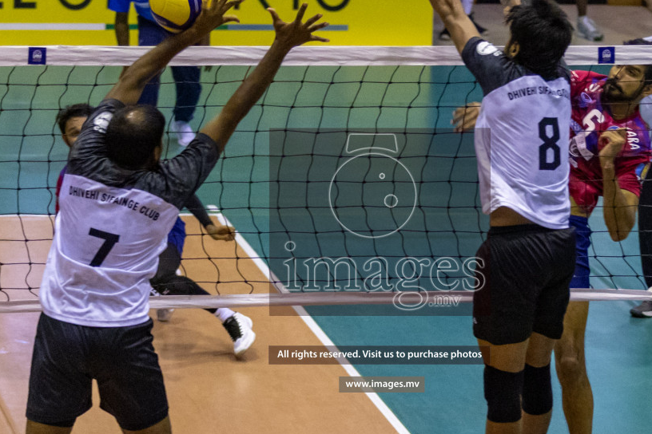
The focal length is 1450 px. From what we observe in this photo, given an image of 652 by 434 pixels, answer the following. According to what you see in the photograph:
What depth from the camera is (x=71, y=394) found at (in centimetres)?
535

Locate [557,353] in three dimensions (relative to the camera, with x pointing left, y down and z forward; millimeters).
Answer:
(-1024, 603, 6369)

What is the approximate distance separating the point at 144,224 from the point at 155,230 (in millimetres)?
67

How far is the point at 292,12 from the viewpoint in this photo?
16.6m

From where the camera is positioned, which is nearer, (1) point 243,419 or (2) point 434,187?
(1) point 243,419

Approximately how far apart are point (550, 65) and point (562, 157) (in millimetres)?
371

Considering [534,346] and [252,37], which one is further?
[252,37]

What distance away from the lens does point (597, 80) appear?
6.89 metres

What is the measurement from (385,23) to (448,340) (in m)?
7.63

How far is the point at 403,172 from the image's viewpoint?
13102mm

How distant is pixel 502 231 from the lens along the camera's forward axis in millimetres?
5659

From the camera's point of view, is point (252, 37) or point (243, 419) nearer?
point (243, 419)

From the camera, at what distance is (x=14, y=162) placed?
1298 cm

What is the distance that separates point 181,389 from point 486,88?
12.4 ft

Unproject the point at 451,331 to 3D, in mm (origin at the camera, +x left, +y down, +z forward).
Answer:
(-839, 769, 9684)

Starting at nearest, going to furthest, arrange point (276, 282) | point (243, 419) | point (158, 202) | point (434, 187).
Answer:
point (158, 202)
point (243, 419)
point (276, 282)
point (434, 187)

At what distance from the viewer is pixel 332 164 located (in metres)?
13.4

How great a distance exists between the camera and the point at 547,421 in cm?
617

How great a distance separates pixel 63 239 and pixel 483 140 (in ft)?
5.47

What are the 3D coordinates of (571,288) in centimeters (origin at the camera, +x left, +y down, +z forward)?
(-115, 33, 671)

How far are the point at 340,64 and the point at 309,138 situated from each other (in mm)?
7930

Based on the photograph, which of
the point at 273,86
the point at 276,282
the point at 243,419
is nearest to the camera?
the point at 243,419

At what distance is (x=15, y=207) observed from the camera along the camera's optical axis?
471 inches
